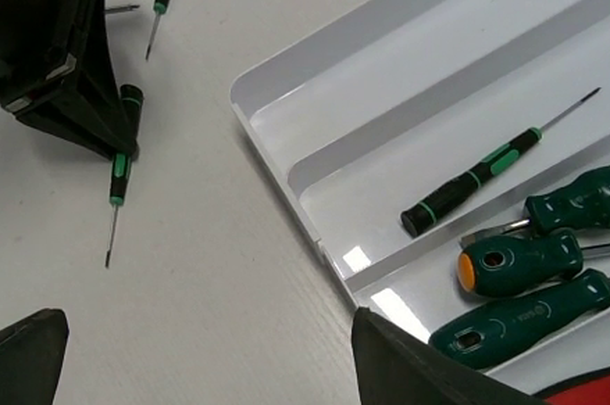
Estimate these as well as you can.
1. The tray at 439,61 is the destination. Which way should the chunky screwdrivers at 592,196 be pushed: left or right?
left
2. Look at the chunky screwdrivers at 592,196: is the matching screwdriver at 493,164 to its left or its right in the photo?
left
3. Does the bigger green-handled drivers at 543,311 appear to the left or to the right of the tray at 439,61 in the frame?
right
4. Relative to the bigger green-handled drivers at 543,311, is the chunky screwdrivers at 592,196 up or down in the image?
up
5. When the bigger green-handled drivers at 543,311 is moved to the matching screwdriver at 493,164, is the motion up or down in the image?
up
